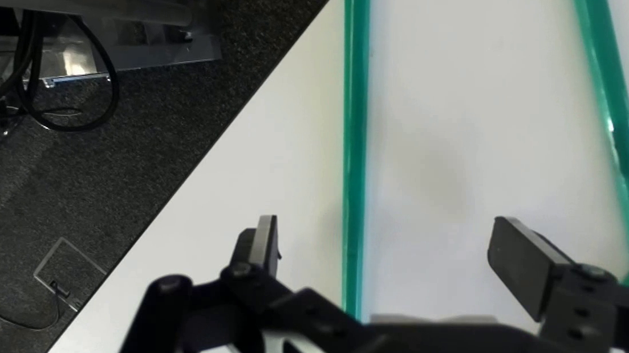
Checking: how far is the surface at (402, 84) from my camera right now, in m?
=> About 0.151 m.
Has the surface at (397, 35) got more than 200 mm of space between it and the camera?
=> no
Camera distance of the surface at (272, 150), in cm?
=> Roughly 16.7 cm from the viewpoint.
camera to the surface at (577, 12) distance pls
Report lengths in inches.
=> The depth is 5.3 in.
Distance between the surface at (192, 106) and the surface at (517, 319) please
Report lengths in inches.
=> That's roughly 35.3 in.
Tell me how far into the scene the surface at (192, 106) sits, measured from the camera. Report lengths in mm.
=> 949 mm or so.
